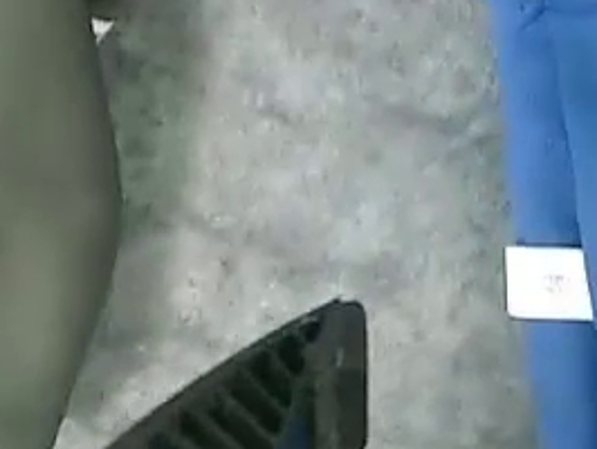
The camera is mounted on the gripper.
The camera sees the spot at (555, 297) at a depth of 191 mm.
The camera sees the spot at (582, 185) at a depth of 187 mm.
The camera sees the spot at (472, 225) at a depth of 209 mm.
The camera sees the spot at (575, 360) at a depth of 194 mm.
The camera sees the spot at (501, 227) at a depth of 209 mm.
